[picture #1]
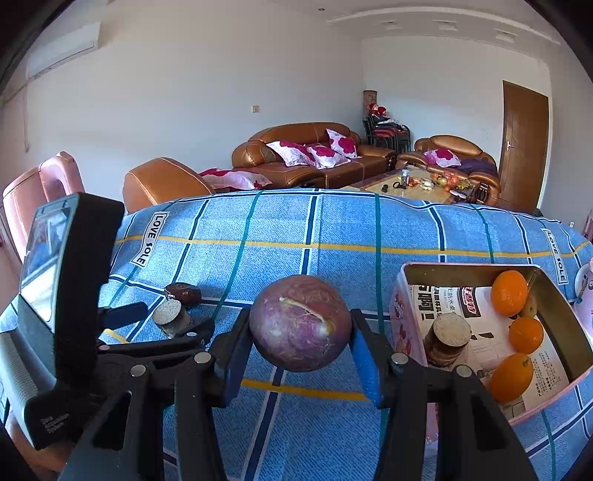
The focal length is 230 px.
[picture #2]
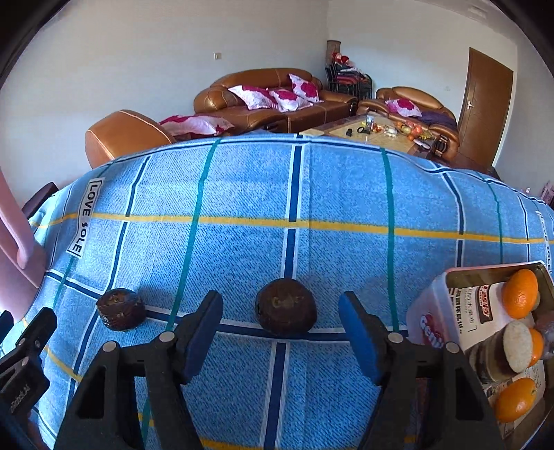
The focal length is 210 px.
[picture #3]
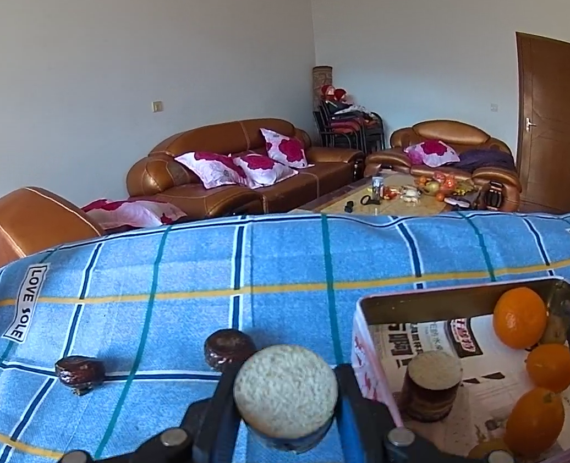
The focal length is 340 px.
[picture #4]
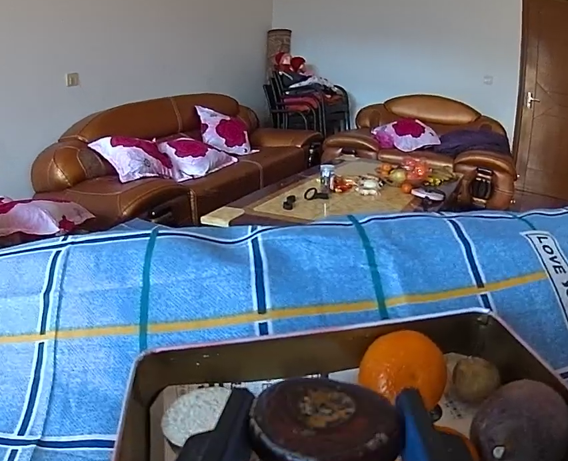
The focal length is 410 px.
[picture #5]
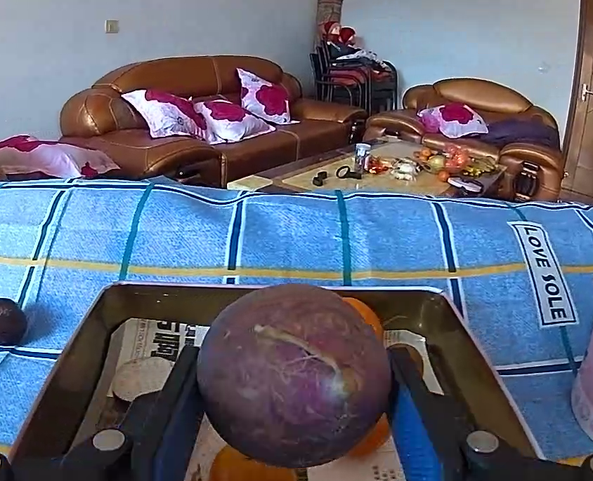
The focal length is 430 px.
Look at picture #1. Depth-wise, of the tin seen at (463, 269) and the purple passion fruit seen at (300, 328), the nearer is the purple passion fruit.
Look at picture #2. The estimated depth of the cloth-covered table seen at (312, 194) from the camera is 0.160 meters.
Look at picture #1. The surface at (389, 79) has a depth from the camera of 2.970 meters.
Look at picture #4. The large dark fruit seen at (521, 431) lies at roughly 0.131 meters from the camera.
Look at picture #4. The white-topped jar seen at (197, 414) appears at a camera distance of 0.133 meters.
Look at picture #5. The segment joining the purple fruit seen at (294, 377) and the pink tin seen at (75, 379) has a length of 0.151 meters.
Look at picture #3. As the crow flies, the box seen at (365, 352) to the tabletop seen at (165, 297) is 0.181 meters.
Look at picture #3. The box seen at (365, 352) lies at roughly 0.179 meters from the camera.
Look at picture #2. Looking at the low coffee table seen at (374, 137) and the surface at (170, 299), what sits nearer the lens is the surface at (170, 299).
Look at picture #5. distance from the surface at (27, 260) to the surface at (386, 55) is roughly 4.243 meters
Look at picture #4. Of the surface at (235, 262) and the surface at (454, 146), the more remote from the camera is the surface at (454, 146).
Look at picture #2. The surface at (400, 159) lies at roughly 0.165 meters from the camera.
